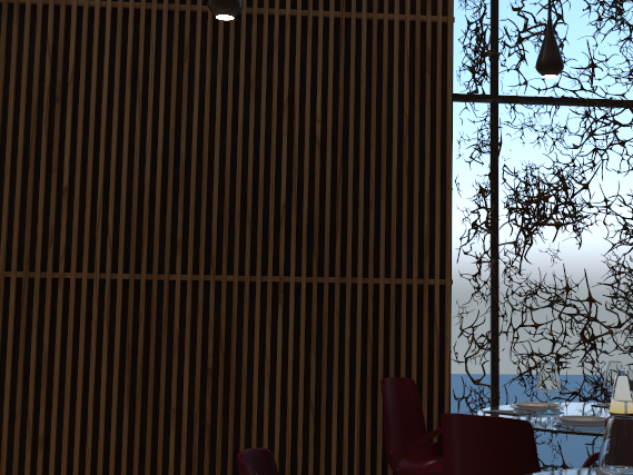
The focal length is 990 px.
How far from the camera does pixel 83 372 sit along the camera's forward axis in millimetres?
6903

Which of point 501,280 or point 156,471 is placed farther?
point 501,280

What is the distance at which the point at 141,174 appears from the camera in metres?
7.01

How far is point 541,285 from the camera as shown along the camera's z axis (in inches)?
281

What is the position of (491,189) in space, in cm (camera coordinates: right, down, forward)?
(127, -35, 709)

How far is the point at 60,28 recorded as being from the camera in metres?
7.00

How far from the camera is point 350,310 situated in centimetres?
700

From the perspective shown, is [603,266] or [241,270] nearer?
[241,270]

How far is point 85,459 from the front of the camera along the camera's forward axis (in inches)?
270

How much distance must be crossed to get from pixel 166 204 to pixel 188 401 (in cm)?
137

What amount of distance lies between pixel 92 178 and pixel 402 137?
2.20m

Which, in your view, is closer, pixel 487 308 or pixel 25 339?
pixel 25 339

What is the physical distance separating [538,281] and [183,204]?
2746 mm

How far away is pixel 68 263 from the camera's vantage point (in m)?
6.95

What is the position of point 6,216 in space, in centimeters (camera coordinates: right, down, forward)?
(-212, -15, 690)

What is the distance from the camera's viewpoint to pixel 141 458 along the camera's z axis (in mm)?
6879

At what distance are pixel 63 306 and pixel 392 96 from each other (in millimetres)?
2731

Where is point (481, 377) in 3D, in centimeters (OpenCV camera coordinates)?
(124, 106, 742)

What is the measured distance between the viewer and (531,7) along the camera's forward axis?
7.62m

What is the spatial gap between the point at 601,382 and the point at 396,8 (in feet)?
10.4

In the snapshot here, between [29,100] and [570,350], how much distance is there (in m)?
4.36
